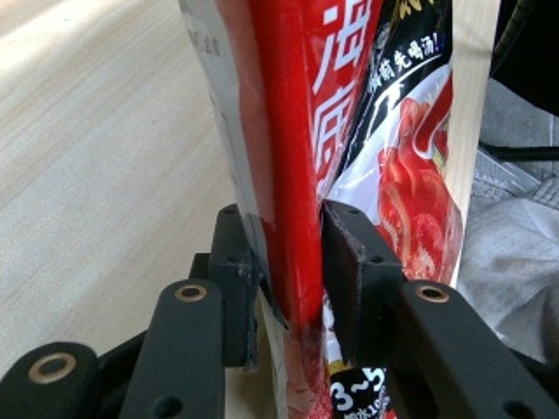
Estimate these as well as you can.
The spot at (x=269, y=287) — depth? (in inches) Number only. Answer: 3.3
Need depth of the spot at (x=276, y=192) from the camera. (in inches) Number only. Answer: 2.7
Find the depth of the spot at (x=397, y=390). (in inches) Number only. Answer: 2.9
